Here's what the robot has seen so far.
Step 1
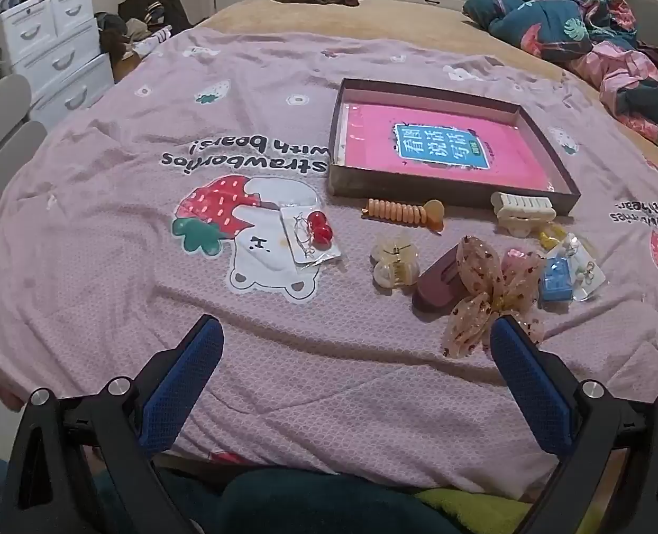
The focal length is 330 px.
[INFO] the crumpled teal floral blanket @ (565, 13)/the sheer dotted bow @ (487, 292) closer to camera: the sheer dotted bow
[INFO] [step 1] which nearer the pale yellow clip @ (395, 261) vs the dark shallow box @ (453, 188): the pale yellow clip
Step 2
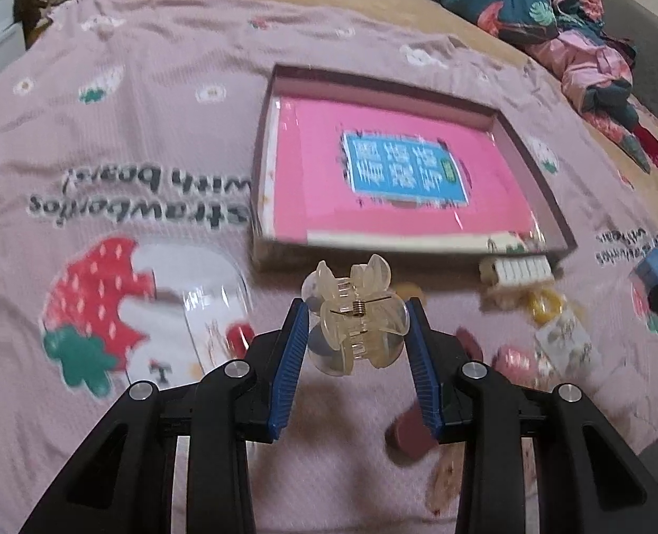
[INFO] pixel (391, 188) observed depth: 28.9 centimeters
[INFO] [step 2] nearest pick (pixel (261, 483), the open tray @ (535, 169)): pixel (261, 483)
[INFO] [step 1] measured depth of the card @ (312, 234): 28.1 centimeters
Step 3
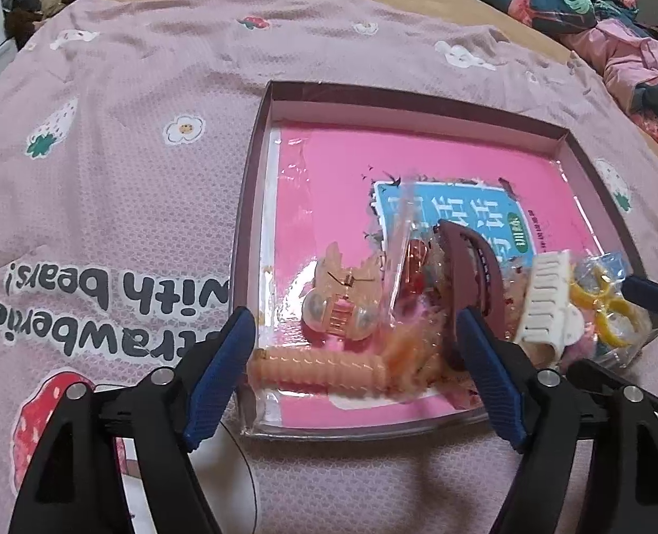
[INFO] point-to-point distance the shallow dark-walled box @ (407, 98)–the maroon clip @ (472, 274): 15.8 centimeters
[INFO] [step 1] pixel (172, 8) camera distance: 146.9 centimeters
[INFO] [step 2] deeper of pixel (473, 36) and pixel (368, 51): pixel (473, 36)
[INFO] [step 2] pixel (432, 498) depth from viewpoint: 15.7 centimeters
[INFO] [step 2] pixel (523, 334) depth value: 24.0 centimeters
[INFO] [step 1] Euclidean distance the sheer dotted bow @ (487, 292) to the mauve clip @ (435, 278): 4.3 centimeters
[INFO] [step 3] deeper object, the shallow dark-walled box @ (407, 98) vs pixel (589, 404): the shallow dark-walled box @ (407, 98)
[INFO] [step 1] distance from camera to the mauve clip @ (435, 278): 25.0 centimeters
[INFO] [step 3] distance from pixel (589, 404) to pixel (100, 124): 33.8 centimeters
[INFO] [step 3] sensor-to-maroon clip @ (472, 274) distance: 15.8 centimeters
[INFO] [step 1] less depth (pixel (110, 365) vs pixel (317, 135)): pixel (110, 365)
